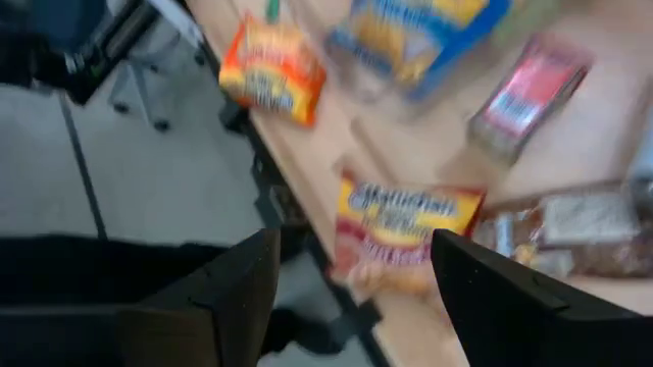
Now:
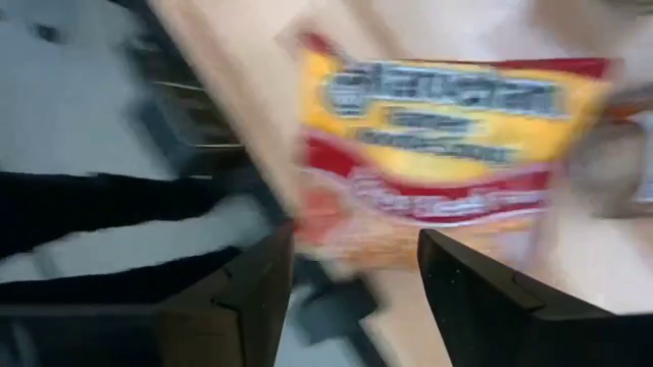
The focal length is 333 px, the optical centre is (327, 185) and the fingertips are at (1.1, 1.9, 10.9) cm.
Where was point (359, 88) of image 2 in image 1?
[366, 197]
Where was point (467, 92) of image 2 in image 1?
[416, 201]
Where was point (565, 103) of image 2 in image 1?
[460, 209]
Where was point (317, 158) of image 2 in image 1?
[345, 231]
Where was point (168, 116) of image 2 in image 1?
[275, 204]
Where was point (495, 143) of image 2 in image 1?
[427, 226]
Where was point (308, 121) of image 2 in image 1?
[342, 212]
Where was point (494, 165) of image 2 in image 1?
[426, 237]
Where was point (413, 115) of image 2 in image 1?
[391, 211]
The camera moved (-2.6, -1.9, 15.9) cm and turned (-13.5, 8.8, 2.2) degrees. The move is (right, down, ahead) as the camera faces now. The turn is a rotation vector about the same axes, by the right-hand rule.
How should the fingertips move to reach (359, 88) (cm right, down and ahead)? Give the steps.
Match in image 1: (366, 197)
Lens distortion: small
Without the rotation = (366, 197) rotated by (13.5, -8.8, -2.2) degrees = (314, 117)
Parallax in x = 314 - 359 = -45 px
Pixels from centre = 314 - 327 = -13 px
Depth = (focal length · move right - pixels from centre · move ahead) / parallax = (333 · (-2.6) - (-13) · 15.9) / (-45) = (-865.8 - (-206.7)) / (-45) = -659.1 / (-45) = 14.6 cm
Right of the camera = (x - centre x) · depth / focal length = (359 - 327) · 14.6 / 333 = 1.4 cm
Down from the camera = (y - centre y) · depth / focal length = (88 - 185) · 14.6 / 333 = -4.3 cm
Offset = (right, down, depth) - fingertips = (1.4, -4.3, 14.6) - (1.1, 1.9, 10.9) = (0.3, -6.2, 3.7) cm
Between the fingers? no
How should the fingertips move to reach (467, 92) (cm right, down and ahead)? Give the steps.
Match in image 1: (416, 201)
Lens distortion: small
Without the rotation = (416, 201) rotated by (13.5, -8.8, -2.2) degrees = (363, 120)
Parallax in x = 363 - 467 = -104 px
Pixels from centre = 363 - 327 = 36 px
Depth = (focal length · move right - pixels from centre · move ahead) / parallax = (333 · (-2.6) - 36 · 15.9) / (-104) = (-865.8 - 572.4) / (-104) = -1438.2 / (-104) = 13.8 cm
Right of the camera = (x - centre x) · depth / focal length = (467 - 327) · 13.8 / 333 = 5.8 cm
Down from the camera = (y - centre y) · depth / focal length = (92 - 185) · 13.8 / 333 = -3.9 cm
Offset = (right, down, depth) - fingertips = (5.8, -3.9, 13.8) - (1.1, 1.9, 10.9) = (4.7, -5.8, 2.9) cm
Between the fingers? no
